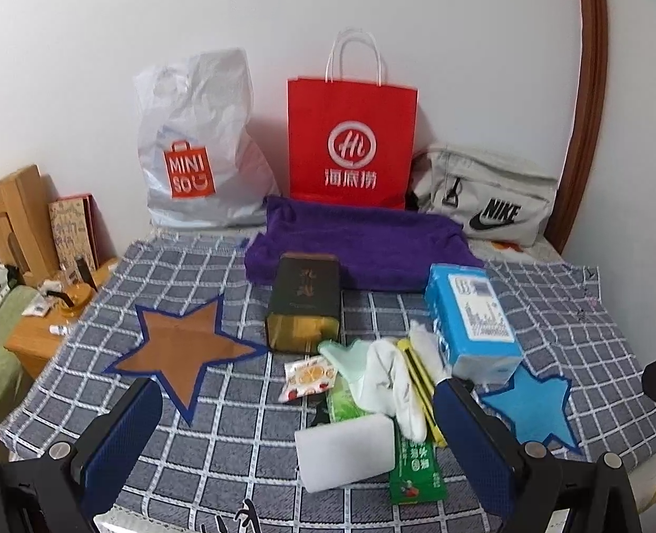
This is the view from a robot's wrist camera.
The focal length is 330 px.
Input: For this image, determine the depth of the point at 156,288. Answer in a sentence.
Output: The estimated depth of the point at 156,288 from the camera is 433mm.
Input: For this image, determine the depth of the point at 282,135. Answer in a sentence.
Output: The estimated depth of the point at 282,135 from the camera is 652mm.
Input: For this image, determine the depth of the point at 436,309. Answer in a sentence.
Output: The estimated depth of the point at 436,309 from the camera is 398mm.
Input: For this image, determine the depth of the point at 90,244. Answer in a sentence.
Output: The estimated depth of the point at 90,244 from the camera is 708mm.
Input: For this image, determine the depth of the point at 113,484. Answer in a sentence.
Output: The estimated depth of the point at 113,484 from the camera is 58mm.
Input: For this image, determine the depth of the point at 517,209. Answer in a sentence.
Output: The estimated depth of the point at 517,209 from the camera is 588mm.
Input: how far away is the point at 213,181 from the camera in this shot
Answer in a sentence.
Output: The distance between the lens and the point at 213,181 is 499mm.
